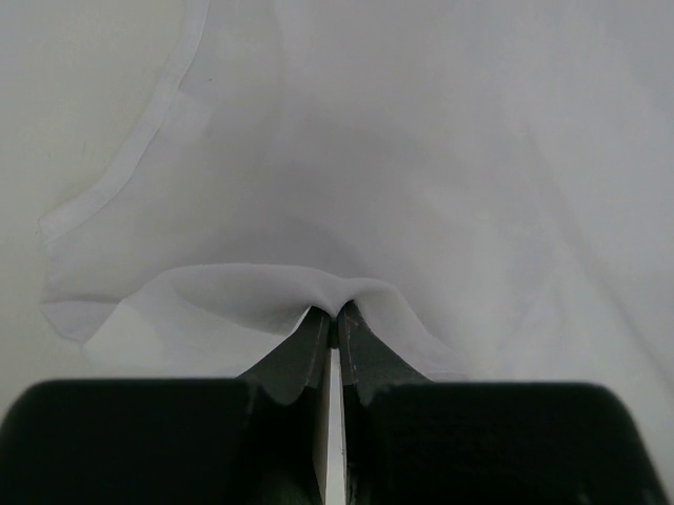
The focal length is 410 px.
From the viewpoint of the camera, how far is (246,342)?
0.187m

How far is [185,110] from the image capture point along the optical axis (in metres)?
0.228

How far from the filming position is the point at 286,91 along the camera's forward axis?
0.226 metres

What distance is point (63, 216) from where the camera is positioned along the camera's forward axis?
0.232 m

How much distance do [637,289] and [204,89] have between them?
263 millimetres

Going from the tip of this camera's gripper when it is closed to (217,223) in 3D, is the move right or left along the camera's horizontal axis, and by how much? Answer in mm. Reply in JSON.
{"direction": "left", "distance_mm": 66}

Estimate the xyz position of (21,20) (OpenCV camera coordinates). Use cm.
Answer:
(-17.9, -13.4, 23.1)

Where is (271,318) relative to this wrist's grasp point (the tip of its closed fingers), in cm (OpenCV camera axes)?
(-2.7, 0.8, 2.6)

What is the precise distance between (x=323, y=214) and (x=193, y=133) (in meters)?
0.086

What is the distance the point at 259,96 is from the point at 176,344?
0.452ft

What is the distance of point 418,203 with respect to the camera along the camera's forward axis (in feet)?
0.739

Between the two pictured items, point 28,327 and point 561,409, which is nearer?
point 561,409

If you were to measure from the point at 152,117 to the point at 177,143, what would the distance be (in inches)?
0.82

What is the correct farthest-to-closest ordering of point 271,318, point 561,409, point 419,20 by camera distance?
point 419,20
point 271,318
point 561,409

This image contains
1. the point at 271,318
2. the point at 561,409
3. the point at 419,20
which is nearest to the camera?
the point at 561,409

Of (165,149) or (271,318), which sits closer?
(271,318)

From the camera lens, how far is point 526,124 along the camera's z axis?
0.224 m

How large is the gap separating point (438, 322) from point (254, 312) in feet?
0.342

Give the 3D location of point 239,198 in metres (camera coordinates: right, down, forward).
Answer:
(-0.055, -0.034, 0.228)

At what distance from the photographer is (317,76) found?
22.6 cm

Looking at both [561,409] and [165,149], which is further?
[165,149]

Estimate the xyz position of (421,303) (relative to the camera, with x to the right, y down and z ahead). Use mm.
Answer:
(45, 24, 227)

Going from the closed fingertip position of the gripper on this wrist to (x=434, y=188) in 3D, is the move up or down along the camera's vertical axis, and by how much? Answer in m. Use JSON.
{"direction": "up", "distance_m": 0.055}

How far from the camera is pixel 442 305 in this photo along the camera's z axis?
0.226 meters

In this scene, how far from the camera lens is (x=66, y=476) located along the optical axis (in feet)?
0.098

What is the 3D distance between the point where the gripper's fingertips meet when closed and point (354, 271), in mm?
79

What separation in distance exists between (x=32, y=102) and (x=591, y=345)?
1.120 ft
